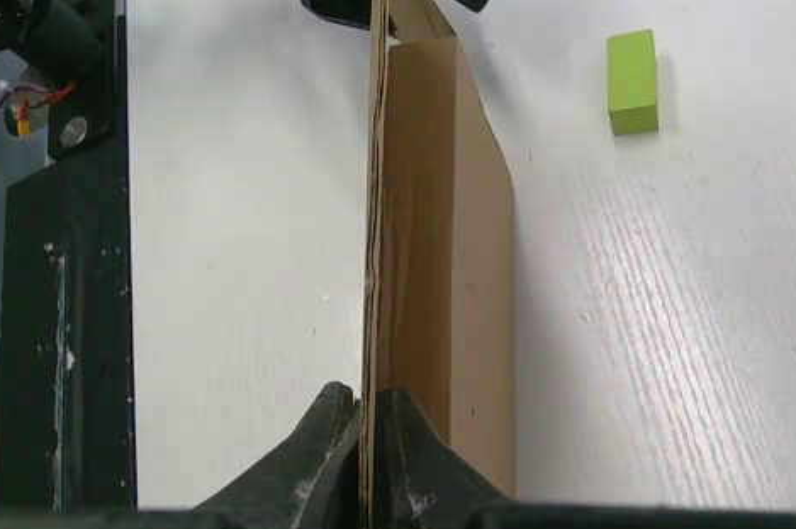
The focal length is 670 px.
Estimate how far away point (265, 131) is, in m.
0.49
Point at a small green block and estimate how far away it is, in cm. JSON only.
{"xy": [630, 53], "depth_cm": 36.5}
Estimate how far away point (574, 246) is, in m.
0.37
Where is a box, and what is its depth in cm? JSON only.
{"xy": [438, 231], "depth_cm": 22.4}
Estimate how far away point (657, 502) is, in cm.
31.5
